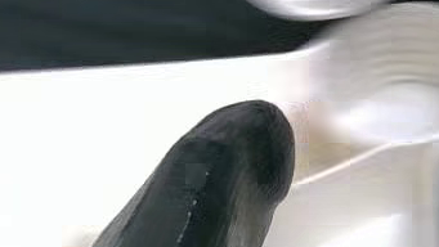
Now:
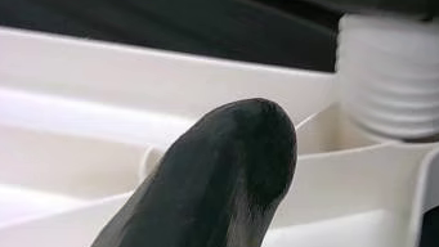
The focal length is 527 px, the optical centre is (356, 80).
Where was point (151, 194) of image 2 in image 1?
on the gripper
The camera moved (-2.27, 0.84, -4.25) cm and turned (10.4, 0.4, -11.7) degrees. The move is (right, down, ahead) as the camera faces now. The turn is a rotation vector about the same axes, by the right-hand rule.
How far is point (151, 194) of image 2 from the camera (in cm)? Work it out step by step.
In image 1: it moves with the camera, so can't triangulate
Depth: about 6.5 cm
